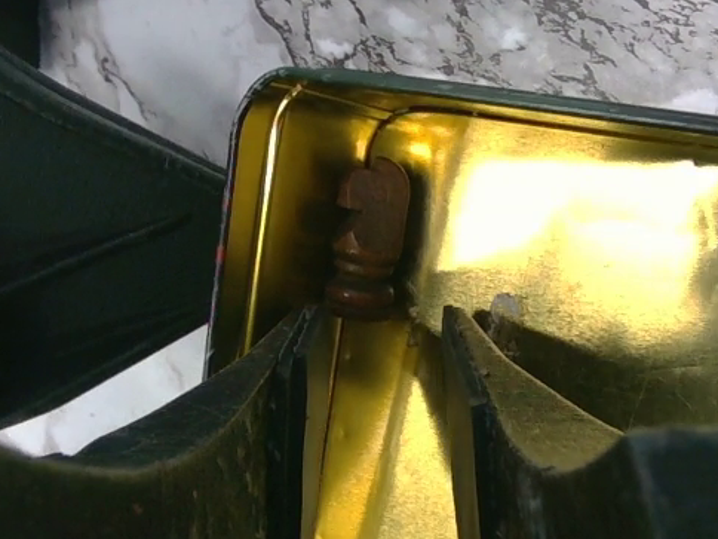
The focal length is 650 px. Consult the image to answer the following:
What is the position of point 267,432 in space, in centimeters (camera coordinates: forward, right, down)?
(9.1, -1.2, 2.2)

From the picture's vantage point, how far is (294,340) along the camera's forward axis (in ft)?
0.393

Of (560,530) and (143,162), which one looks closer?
(560,530)

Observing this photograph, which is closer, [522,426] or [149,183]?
[522,426]

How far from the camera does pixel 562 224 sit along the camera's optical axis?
14.0 centimetres

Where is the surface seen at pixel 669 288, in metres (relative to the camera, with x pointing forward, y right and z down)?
(0.129, 0.065, 0.004)

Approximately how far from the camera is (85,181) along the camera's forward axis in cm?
12.2

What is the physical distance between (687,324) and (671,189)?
0.092 ft

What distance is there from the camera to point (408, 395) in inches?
6.52

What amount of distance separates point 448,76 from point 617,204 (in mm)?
52

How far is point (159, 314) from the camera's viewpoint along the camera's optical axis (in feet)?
0.451

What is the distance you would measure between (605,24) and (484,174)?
0.042 metres

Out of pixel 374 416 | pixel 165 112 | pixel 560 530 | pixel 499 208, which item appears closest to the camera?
pixel 560 530

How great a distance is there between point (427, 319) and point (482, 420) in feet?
0.256

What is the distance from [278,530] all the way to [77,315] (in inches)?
2.42

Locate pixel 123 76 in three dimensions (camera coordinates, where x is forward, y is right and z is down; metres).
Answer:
(0.218, -0.078, -0.065)

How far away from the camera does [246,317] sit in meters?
0.136

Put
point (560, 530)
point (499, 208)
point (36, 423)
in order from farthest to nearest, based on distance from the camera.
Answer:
point (36, 423) → point (499, 208) → point (560, 530)

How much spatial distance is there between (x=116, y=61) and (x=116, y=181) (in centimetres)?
11.4

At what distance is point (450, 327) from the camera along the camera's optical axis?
0.127 metres

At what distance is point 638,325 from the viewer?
133mm

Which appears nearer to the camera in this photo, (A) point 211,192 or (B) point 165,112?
(A) point 211,192

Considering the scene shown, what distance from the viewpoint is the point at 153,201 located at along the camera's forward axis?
0.130 meters
